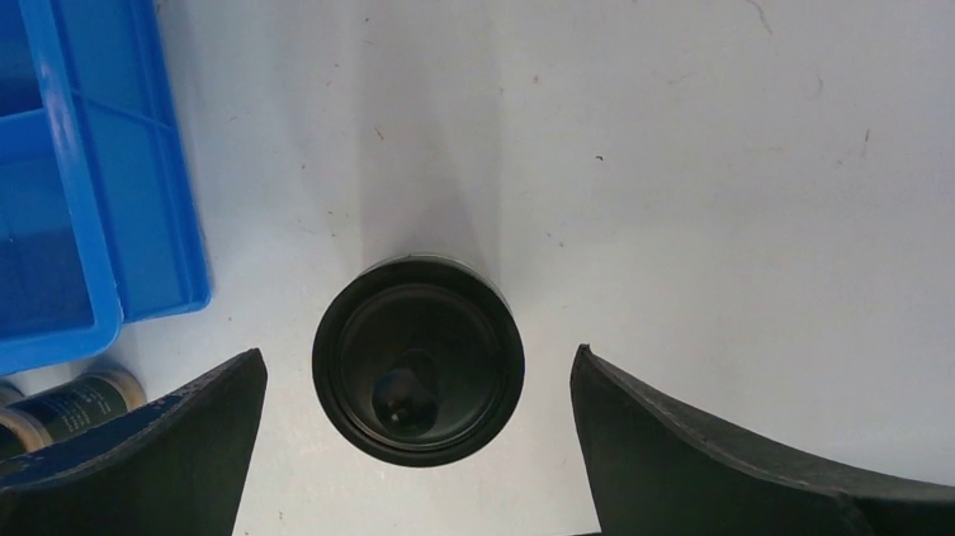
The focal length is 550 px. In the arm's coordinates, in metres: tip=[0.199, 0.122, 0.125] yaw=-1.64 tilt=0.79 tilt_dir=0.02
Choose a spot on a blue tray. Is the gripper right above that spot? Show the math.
Blue tray: at (42, 250)
Spot straight below the gripper: (415, 366)
Error right in the image ≈ -0.196 m
Error up in the image ≈ 0.030 m
Image right, in the arm's axes = (cos(yaw), sin(yaw)) = (cos(-1.64), sin(-1.64)) = (-0.069, -0.998)
Image up, in the arm's axes = (-sin(yaw), cos(yaw)) = (0.998, -0.069)
Move = error right * image right + error up * image up = -0.196 * (-0.069, -0.998) + 0.030 * (0.998, -0.069) = (0.043, 0.194) m
New position = tip + move = (0.199, 0.122) + (0.043, 0.194) = (0.242, 0.316) m
Distance to move = sqrt(0.043^2 + 0.194^2) = 0.199 m
Lined up (within 0.02 m)? 0.199 >= 0.02, so no
